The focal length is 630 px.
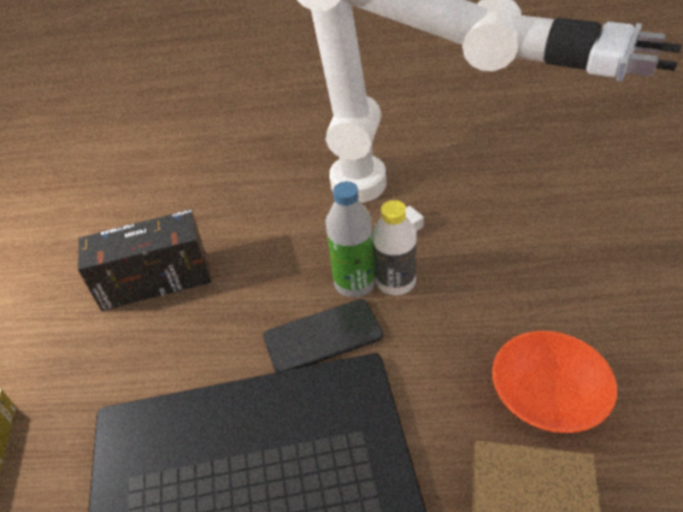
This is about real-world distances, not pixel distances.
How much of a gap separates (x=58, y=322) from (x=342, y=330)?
1.320 ft

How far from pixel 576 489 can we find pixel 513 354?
6.72 inches

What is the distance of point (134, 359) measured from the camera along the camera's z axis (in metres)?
0.816

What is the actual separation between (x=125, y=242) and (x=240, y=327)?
0.192 meters

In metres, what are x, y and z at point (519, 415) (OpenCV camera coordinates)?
(0.187, 0.168, 0.691)

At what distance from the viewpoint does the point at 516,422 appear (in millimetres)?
723

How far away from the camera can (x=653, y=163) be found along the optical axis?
99.2 centimetres

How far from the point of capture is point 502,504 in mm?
622

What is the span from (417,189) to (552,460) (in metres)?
0.471

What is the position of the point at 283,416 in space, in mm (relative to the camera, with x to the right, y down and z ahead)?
(-67, 184, 733)

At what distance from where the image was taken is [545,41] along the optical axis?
0.774 metres

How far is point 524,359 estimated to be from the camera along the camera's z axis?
0.762 metres

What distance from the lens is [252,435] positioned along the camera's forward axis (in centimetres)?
71.9

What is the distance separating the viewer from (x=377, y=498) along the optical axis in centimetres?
66.2

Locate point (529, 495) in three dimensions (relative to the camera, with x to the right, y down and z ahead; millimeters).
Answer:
(178, 228, 626)

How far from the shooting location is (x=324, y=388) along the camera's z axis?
75.4 cm
